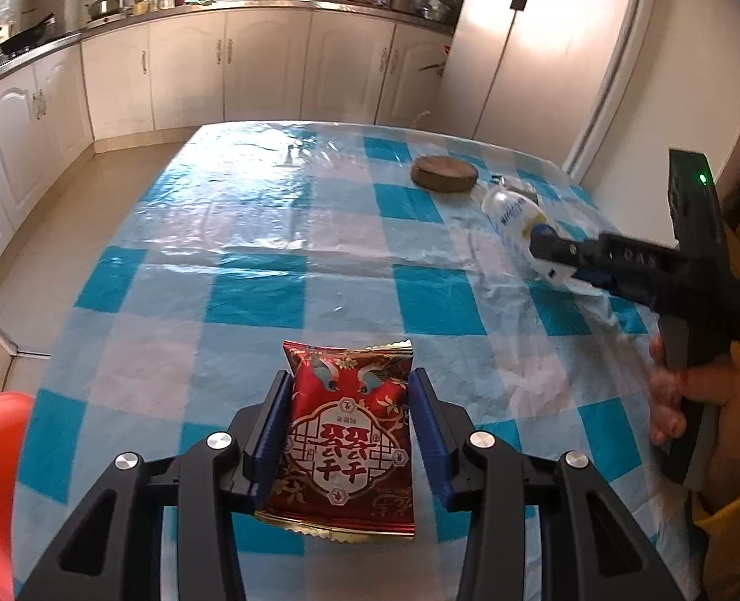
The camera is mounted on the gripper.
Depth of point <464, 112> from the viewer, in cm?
about 100.8 cm

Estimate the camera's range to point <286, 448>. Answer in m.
about 0.092 m

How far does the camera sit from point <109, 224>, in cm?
about 95.6 cm

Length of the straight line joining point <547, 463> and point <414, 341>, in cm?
about 11.5 cm

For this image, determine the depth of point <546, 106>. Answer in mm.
about 606 mm

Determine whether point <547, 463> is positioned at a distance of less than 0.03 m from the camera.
no

